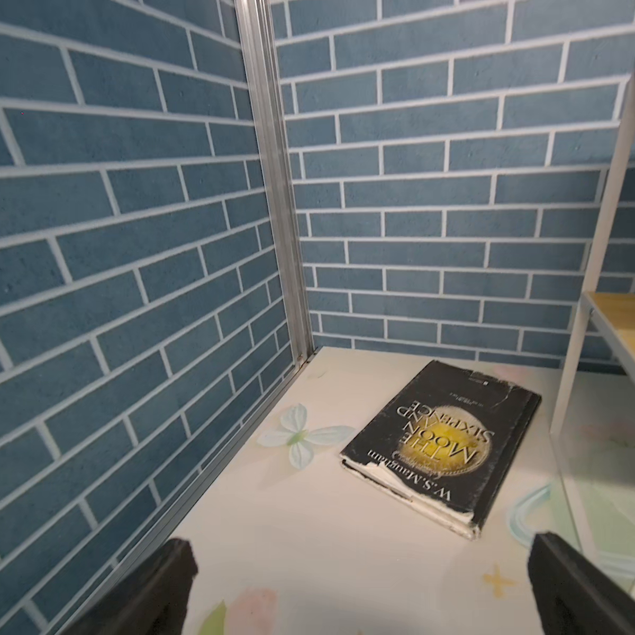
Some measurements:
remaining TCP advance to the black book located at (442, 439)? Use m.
0.238m

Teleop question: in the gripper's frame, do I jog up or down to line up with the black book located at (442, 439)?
down

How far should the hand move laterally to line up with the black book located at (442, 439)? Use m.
0.088m to the right

